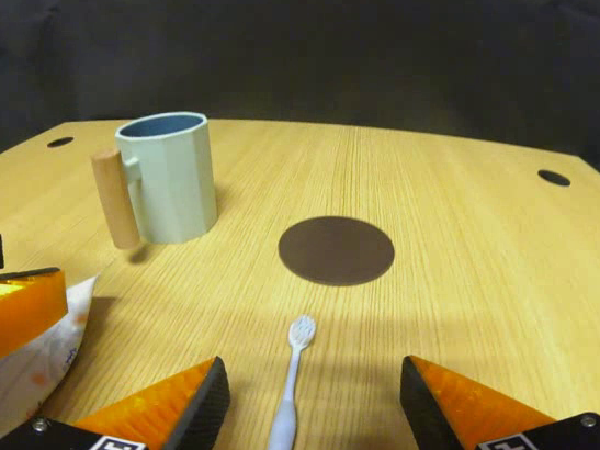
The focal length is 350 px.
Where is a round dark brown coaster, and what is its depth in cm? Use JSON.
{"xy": [336, 249], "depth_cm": 26.1}
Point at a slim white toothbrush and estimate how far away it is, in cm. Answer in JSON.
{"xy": [279, 447], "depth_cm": 12.3}
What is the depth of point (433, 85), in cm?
48.2
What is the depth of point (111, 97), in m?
0.623
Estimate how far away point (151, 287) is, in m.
0.220
